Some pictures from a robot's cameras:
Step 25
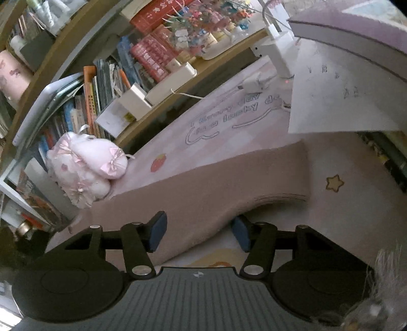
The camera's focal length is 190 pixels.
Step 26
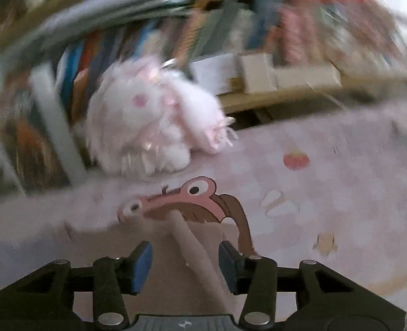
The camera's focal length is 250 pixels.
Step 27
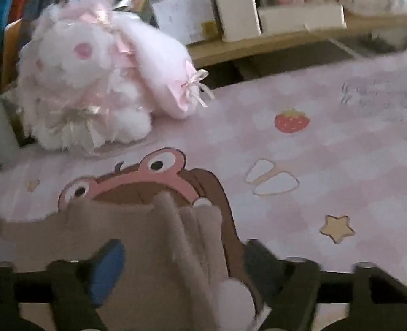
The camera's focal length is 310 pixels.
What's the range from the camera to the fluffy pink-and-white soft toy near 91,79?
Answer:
The range from the camera to the fluffy pink-and-white soft toy near 91,79 is 29.6 centimeters.
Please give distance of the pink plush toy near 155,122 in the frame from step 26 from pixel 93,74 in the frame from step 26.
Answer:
The distance separating the pink plush toy near 155,122 in the frame from step 26 and pixel 93,74 in the frame from step 26 is roughly 21.4 centimeters.
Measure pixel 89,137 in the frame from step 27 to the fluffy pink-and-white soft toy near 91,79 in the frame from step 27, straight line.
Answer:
The actual distance between pixel 89,137 in the frame from step 27 and the fluffy pink-and-white soft toy near 91,79 in the frame from step 27 is close to 6.5 centimeters.
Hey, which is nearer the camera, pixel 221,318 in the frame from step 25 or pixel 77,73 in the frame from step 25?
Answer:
For pixel 221,318 in the frame from step 25 versus pixel 77,73 in the frame from step 25, closer to the camera is pixel 221,318 in the frame from step 25.
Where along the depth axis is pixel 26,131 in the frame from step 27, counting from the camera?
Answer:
The camera sees pixel 26,131 in the frame from step 27 at a depth of 37.8 centimeters.
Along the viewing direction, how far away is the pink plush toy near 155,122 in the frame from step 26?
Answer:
Along the camera's viewing axis, the pink plush toy near 155,122 in the frame from step 26 is 32.1 centimeters out.
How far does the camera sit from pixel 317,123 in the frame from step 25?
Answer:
Pixel 317,123 in the frame from step 25 sits 11.5 centimeters from the camera.
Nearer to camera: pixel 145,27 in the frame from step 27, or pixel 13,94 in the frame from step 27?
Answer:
Depth-wise, of pixel 145,27 in the frame from step 27 and pixel 13,94 in the frame from step 27, the nearer is pixel 145,27 in the frame from step 27.
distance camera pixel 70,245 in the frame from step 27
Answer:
From where the picture was taken, pixel 70,245 in the frame from step 27 is about 24.0 centimeters away.
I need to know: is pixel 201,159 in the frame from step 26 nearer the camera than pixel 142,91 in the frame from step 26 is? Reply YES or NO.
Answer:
NO
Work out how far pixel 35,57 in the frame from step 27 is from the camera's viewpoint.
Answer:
Pixel 35,57 in the frame from step 27 appears at a camera distance of 29.4 centimeters.
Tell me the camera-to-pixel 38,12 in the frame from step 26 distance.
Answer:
Pixel 38,12 in the frame from step 26 is at a depth of 27.1 centimeters.
